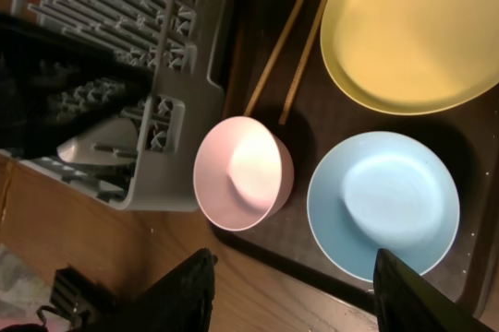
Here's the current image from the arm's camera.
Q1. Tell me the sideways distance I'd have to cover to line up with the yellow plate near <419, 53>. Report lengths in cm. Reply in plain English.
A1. The arm's lateral step to align the jaws with the yellow plate near <419, 53> is 11.7 cm right.

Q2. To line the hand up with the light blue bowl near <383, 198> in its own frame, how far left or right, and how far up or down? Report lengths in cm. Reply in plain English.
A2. Aligning the claw with the light blue bowl near <383, 198> in the tool frame takes 8.5 cm right and 7.2 cm down.

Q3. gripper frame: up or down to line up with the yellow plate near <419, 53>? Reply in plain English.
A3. In the gripper's own frame, the vertical direction toward the yellow plate near <419, 53> is up.

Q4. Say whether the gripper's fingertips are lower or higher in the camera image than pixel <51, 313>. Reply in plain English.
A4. The gripper's fingertips are higher in the camera image.

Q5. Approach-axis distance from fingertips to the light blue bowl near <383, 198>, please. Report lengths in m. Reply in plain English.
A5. The approach-axis offset between the TCP and the light blue bowl near <383, 198> is 0.167 m.

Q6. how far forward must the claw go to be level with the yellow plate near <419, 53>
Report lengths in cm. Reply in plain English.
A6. Projected onto the approach axis, the distance from the fingertips to the yellow plate near <419, 53> comes to 22.0 cm.

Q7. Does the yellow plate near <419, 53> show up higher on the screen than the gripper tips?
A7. Yes.

